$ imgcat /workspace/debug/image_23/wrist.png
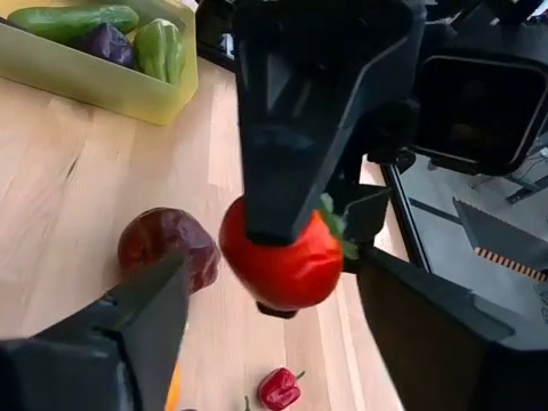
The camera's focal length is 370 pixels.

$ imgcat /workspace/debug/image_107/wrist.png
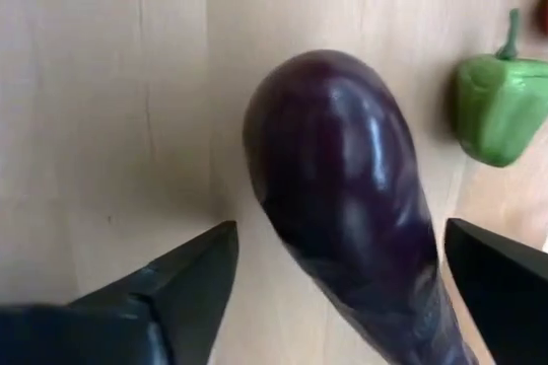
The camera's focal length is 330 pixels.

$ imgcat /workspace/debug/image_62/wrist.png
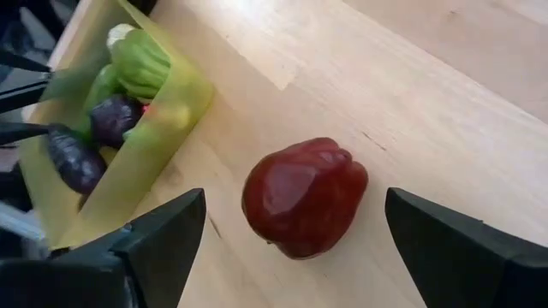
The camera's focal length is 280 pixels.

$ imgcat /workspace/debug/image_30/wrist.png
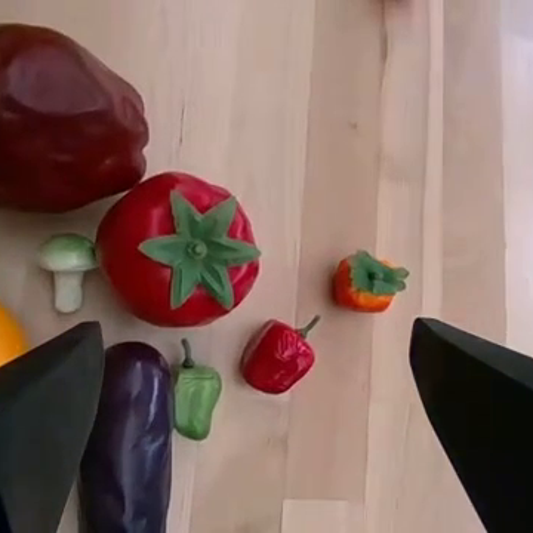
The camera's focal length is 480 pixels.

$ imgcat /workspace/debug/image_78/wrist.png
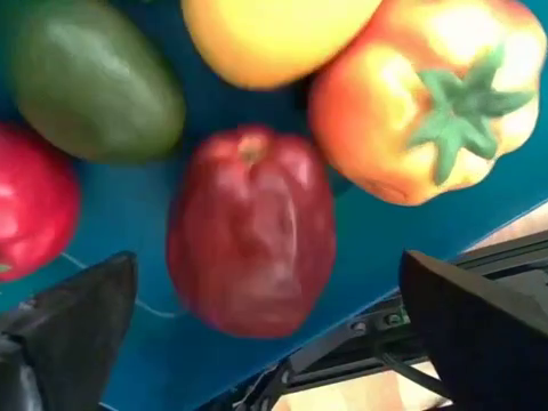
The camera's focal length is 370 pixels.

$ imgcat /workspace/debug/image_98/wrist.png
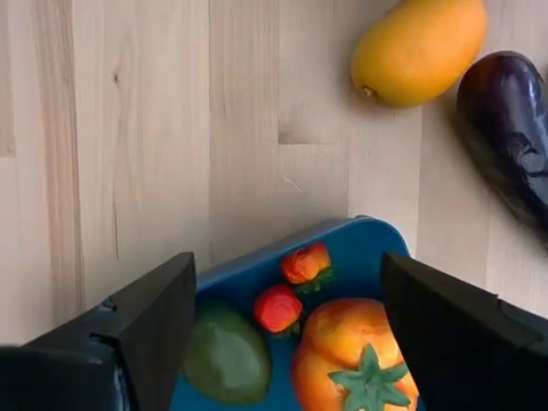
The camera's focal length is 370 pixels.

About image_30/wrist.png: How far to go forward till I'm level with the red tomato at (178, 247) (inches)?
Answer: 3 inches
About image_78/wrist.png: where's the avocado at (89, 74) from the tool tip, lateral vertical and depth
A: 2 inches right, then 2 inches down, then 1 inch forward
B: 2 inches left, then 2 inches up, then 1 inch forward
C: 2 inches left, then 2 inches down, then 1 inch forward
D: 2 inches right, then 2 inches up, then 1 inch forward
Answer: B: 2 inches left, then 2 inches up, then 1 inch forward
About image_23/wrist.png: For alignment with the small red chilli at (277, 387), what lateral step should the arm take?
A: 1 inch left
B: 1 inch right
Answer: B: 1 inch right
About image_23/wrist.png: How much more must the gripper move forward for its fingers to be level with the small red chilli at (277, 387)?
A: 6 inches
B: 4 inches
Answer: A: 6 inches
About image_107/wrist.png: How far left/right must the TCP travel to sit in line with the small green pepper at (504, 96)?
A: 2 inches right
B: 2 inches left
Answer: A: 2 inches right
